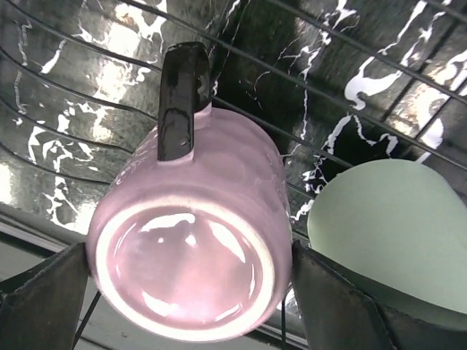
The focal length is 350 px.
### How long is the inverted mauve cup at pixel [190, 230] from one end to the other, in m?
0.108 m

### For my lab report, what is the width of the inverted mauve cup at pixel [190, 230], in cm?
7.1 cm

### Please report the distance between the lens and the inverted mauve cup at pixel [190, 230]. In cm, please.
12.5 cm

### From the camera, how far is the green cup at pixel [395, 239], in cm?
14.2 cm

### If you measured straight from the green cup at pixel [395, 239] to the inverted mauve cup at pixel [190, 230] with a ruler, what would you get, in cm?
8.5 cm

